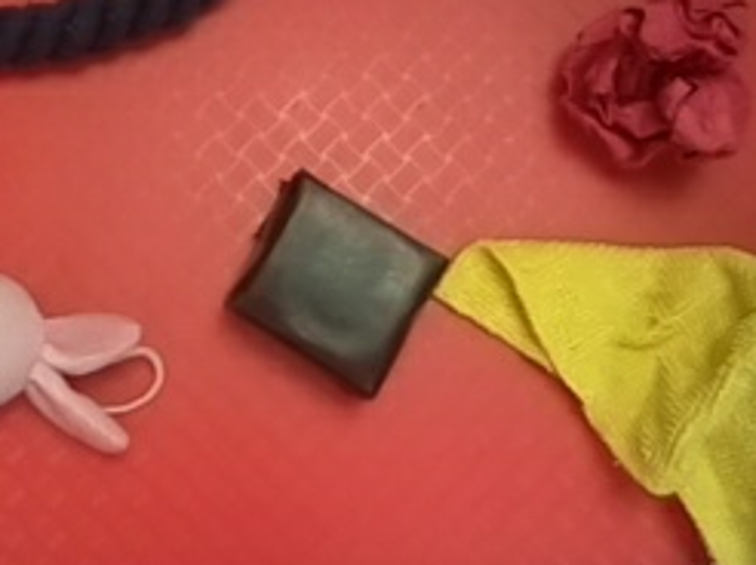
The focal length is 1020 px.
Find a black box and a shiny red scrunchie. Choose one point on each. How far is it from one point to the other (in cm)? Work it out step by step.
Black box: at (339, 280), depth ≈ 23.9 cm
Shiny red scrunchie: at (659, 81), depth ≈ 24.6 cm
Gap in the image plane ≈ 9.3 cm
Depth gap = 24.6 − 23.9 = 0.7 cm
Total distance = √(gap in the image plane² + depth gap²) = √(9.3² + 0.7²) = 9.3 cm
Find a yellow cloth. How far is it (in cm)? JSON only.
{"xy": [708, 363], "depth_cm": 25.6}
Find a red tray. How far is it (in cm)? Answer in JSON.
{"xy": [265, 505], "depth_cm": 25.6}
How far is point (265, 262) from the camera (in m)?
0.240
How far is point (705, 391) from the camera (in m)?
0.253
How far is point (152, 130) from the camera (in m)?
0.262
